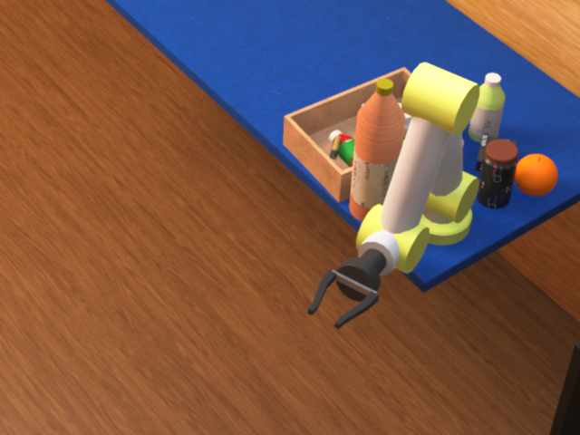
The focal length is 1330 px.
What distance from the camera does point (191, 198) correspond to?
3526 millimetres

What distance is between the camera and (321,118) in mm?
2714

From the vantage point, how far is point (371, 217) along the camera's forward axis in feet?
7.82

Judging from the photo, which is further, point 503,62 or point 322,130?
point 503,62

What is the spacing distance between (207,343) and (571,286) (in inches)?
35.14

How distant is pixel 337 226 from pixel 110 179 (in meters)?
0.63

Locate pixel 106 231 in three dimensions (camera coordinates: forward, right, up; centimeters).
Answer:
(343.2, -47.3, -3.6)

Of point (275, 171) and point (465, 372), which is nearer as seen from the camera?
point (465, 372)

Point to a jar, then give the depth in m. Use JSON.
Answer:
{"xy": [497, 174], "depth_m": 2.522}

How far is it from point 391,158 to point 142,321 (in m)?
1.02

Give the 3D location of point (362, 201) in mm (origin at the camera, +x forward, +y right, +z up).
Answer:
(2523, 138, 30)

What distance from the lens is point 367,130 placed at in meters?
2.40

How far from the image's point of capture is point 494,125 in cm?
269.9

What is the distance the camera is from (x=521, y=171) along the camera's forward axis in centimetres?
258.5

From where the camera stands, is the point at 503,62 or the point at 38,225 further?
the point at 38,225

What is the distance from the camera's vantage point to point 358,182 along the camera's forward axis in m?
2.50

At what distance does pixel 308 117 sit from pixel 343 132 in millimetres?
91

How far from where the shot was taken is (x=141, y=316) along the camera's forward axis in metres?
3.23
